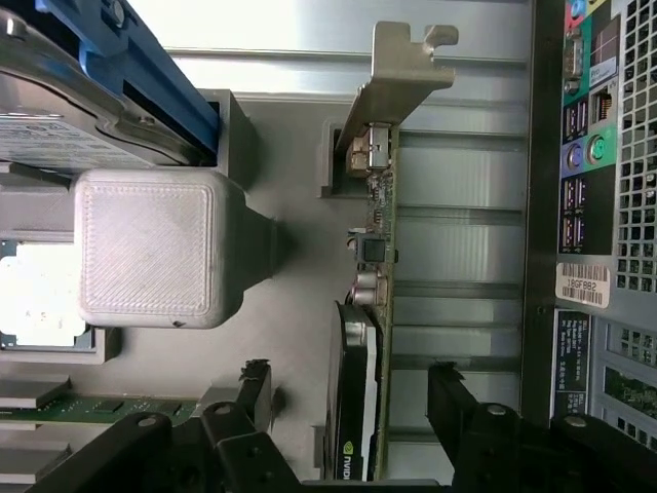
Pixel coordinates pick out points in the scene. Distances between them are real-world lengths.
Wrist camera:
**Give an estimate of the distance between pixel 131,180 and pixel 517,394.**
It's about 22.0 cm.

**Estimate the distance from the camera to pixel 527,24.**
21.2 cm.

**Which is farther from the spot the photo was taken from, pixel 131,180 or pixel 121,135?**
Farther: pixel 121,135

